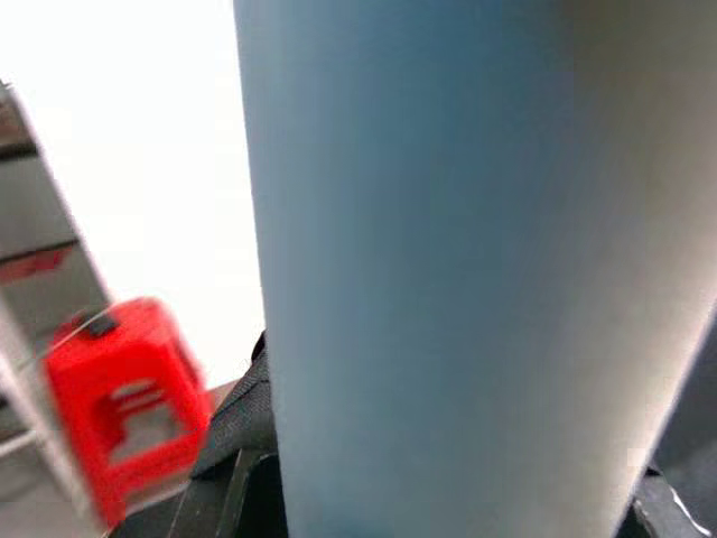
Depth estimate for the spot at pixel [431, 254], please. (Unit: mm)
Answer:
It's roughly 44 mm from the lens.
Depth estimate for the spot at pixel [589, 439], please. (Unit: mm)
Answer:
It's roughly 61 mm from the lens.
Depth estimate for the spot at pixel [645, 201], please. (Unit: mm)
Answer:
It's roughly 42 mm from the lens.
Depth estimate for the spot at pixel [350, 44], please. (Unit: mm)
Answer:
It's roughly 40 mm from the lens.
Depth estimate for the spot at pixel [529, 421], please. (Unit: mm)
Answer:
It's roughly 53 mm from the lens.
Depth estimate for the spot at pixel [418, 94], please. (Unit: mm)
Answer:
It's roughly 40 mm from the lens.
